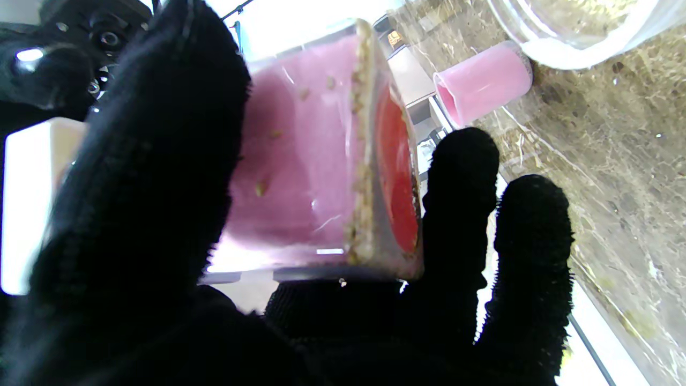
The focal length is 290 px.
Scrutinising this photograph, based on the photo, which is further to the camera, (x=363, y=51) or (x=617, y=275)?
(x=617, y=275)

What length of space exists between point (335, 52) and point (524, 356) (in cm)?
10.6

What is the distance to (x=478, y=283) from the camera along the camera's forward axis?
0.103 metres

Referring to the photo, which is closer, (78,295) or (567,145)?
(78,295)

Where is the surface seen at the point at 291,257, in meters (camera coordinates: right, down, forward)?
(-0.014, 0.015, 0.072)

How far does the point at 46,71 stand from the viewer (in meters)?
0.153

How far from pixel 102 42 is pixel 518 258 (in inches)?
9.14

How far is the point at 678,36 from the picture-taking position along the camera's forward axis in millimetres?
141

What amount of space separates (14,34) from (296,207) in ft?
0.659

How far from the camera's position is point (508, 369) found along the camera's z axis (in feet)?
0.298

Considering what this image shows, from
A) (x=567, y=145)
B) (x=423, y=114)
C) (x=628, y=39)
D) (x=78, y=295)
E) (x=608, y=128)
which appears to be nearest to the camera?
(x=78, y=295)

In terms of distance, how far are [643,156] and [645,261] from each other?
0.368 feet

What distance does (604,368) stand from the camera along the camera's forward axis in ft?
1.367

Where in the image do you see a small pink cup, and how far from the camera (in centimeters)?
(482, 82), 28.8 centimeters

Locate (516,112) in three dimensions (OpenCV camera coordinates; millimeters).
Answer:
(201, -100, 345)

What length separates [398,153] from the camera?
0.085 meters

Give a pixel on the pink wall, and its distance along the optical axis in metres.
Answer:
(315, 161), 0.071 metres

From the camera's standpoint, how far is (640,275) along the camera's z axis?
26.5cm

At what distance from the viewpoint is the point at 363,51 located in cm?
7.1
